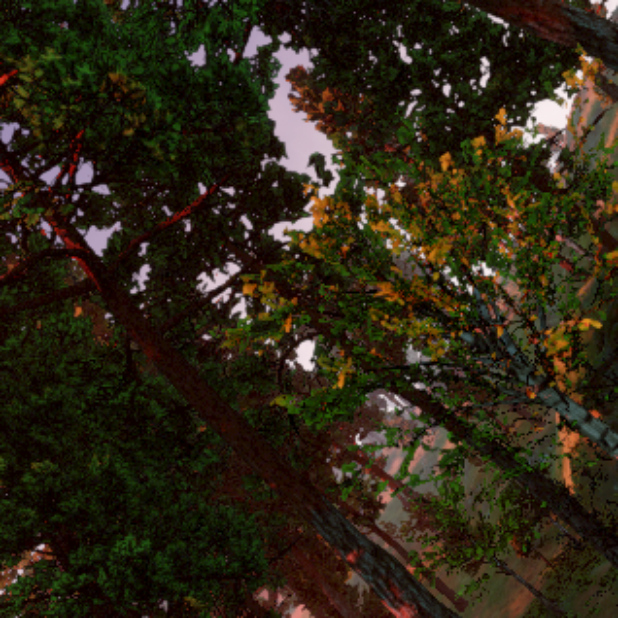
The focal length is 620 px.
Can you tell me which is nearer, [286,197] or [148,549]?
[148,549]

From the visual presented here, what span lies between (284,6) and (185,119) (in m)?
9.87

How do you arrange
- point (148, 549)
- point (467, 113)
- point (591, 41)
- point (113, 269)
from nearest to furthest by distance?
point (148, 549), point (591, 41), point (113, 269), point (467, 113)

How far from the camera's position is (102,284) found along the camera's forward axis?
19.0 meters

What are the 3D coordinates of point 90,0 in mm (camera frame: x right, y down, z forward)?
(-6943, -9986, 20761)

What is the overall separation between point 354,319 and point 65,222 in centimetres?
961

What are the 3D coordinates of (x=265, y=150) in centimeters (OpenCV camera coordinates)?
(-195, -764, 3009)

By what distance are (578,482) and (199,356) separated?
23.0 m

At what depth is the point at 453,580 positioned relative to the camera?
49635 mm

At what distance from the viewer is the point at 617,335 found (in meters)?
28.6

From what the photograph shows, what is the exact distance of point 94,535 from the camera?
1911 centimetres

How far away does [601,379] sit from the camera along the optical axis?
29.9m

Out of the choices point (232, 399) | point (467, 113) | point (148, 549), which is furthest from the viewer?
point (467, 113)

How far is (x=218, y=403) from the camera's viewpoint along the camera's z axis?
17953mm

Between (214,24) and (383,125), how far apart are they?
520 inches

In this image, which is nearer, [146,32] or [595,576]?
[146,32]

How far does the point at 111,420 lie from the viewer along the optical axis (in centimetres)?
1974

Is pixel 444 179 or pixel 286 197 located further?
pixel 286 197

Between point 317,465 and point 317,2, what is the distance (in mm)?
28278

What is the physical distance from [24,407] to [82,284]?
3.96m

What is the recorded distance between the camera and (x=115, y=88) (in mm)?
17059

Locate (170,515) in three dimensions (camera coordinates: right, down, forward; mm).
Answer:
(-3858, 5885, 18262)

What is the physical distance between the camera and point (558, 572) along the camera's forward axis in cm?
3229
